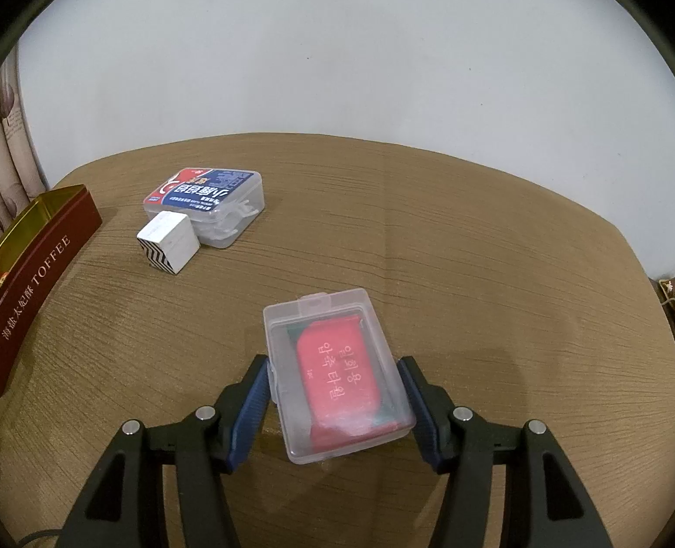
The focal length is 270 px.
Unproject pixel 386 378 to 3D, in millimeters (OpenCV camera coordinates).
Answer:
(19, 41, 97)

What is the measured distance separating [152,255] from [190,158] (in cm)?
22.0

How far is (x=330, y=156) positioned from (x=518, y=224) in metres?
0.22

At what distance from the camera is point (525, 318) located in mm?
149

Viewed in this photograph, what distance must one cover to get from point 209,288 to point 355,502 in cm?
15.0

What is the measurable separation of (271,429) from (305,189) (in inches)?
7.88

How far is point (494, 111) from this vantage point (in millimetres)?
264

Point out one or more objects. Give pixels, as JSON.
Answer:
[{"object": "clear plastic case", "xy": [339, 381]}]

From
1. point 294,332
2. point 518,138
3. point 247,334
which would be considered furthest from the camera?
point 518,138

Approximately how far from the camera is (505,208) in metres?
0.24

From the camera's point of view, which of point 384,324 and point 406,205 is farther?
point 406,205

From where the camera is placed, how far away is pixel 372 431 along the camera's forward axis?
83 millimetres

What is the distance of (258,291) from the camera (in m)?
0.16

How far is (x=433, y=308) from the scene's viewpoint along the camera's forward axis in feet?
0.50

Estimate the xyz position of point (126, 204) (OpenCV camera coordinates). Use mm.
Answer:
(-253, -88, 238)

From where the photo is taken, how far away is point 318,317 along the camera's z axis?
0.12 meters

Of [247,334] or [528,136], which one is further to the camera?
[528,136]

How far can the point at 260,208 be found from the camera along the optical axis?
21.1 cm
